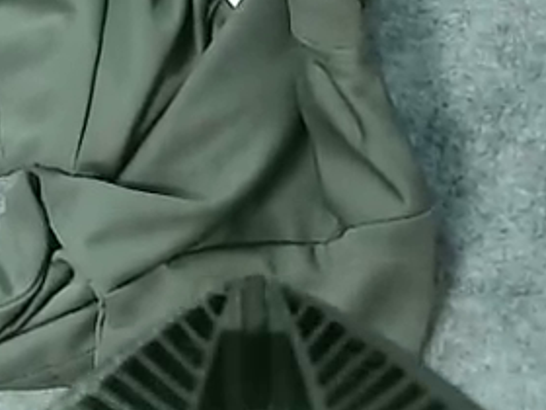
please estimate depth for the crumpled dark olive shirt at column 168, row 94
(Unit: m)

approx. 0.290 metres

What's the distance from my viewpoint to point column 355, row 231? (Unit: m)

approx. 0.275 metres

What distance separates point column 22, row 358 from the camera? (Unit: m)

approx. 0.306 metres

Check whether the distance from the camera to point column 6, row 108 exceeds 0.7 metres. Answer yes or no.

no

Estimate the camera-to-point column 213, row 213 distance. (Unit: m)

approx. 0.288 metres

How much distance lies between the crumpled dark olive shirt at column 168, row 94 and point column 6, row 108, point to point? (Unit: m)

approx. 0.061 metres

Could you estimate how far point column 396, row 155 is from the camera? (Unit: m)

approx. 0.261 metres

